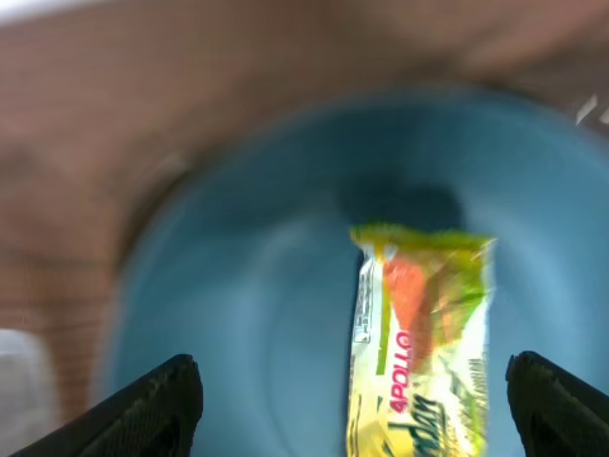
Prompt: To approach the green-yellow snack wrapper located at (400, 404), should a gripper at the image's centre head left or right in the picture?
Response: right

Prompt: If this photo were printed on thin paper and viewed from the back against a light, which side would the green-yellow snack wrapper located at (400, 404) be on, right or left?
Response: left

